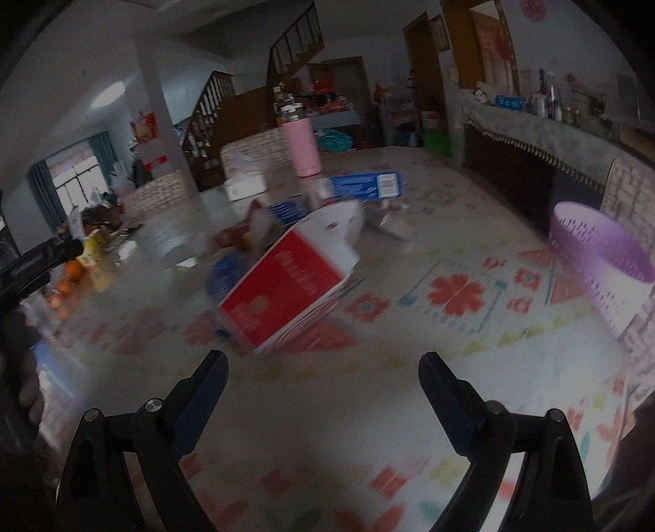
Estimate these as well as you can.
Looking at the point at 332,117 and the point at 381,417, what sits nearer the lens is the point at 381,417.
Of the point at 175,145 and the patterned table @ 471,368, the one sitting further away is the point at 175,145.
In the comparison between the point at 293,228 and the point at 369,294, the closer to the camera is the point at 293,228.
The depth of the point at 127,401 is 17.5 cm.
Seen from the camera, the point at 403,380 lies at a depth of 15.4 cm.
